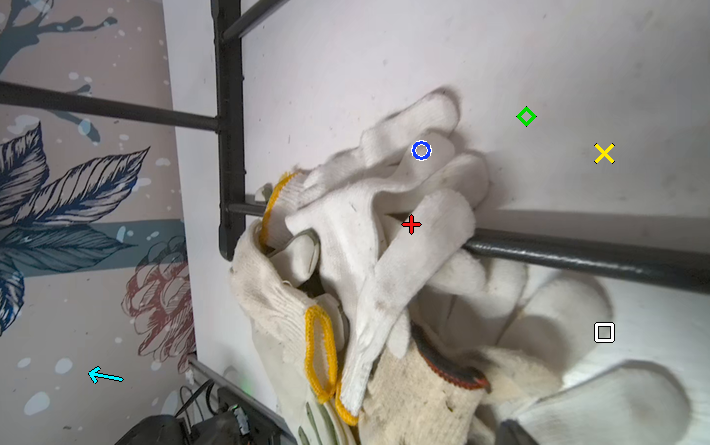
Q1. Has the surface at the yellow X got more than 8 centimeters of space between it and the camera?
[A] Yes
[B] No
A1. A

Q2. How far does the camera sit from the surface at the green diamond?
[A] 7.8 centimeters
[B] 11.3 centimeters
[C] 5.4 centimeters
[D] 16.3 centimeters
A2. D

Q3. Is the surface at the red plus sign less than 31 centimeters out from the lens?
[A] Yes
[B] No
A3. A

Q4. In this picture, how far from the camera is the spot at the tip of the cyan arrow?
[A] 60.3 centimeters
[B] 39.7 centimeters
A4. A

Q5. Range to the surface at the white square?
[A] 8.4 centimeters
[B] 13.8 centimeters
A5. B

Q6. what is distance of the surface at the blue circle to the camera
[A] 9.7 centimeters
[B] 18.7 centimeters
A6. B

